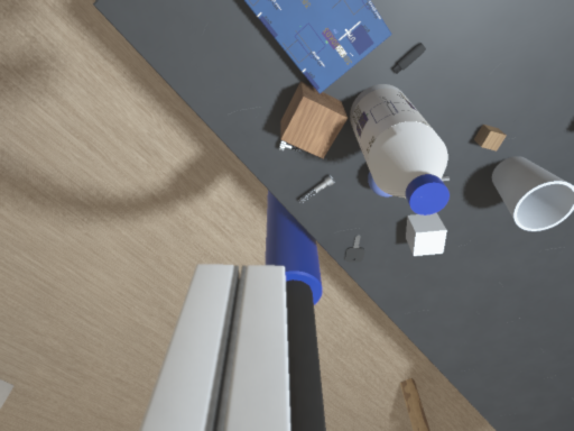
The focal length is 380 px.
Operator: Let me check the distance from the bolt at column 288, row 146 to the cup at column 540, row 202. I need it in m.
Robot: 0.313
Operator: Which is the far one, the block at column 490, row 137 or point column 123, row 382?
Robot: point column 123, row 382
Operator: Estimate depth: the cup at column 540, row 202. I need it in m.
Robot: 0.465
Operator: 0.2m — is the cube at column 312, row 120 closer than that to the camera?
Robot: no
Operator: Give the depth of the plug at column 409, row 57 relative to the camera. I need it in m.
Robot: 0.401
Operator: How much more distant from the viewpoint is point column 85, row 268 than the bottle at column 400, row 148? I need it in m.
Robot: 1.391
Operator: Quick sanity check: the bolt at column 288, row 146 more than 1m out from the camera?
Robot: no
Operator: Straight-line distance, the bottle at column 400, row 148 to the block at column 490, row 137? I need it in m.
Robot: 0.190
